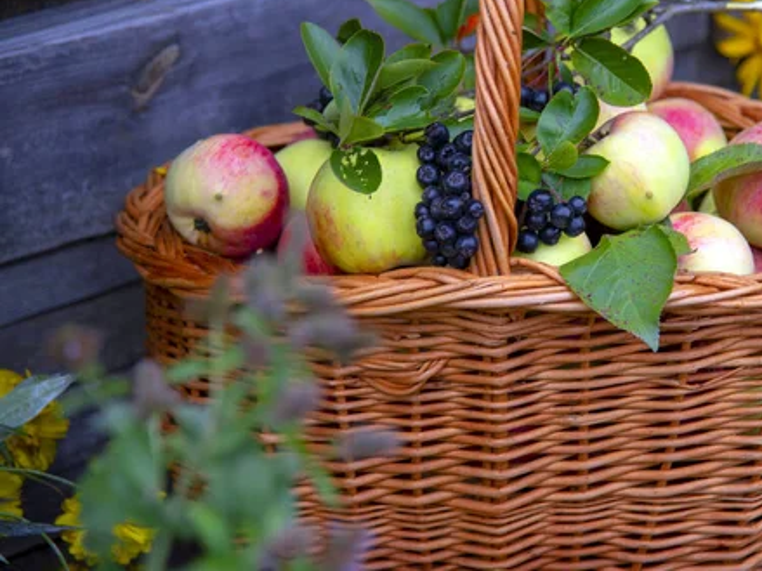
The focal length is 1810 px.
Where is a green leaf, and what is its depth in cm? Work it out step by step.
Location: (627, 280)
Edge pixels: (597, 243), (658, 339)
Apparent size = sqrt((658 - 597)^2 + (339 - 243)^2) = 114 px
Real size: about 6.0 cm
Distance from the camera = focal length * real size / apparent size = 1810 * 6.0 / 114 = 95.3 cm
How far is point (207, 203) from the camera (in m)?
1.047
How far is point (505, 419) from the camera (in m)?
0.993
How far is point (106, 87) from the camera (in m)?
1.194
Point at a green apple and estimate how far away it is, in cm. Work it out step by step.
Location: (368, 216)
Edge pixels: (325, 259), (419, 165)
Apparent size = sqrt((419 - 325)^2 + (259 - 165)^2) = 133 px
Real size: about 7.4 cm
Distance from the camera = focal length * real size / apparent size = 1810 * 7.4 / 133 = 100.7 cm
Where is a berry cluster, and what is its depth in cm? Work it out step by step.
Location: (446, 198)
Edge pixels: (441, 124), (452, 266)
Apparent size = sqrt((452 - 441)^2 + (266 - 124)^2) = 142 px
Real size: about 7.7 cm
Distance from the camera = focal length * real size / apparent size = 1810 * 7.7 / 142 = 98.1 cm
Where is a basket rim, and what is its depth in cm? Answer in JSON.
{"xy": [526, 276], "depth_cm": 96.1}
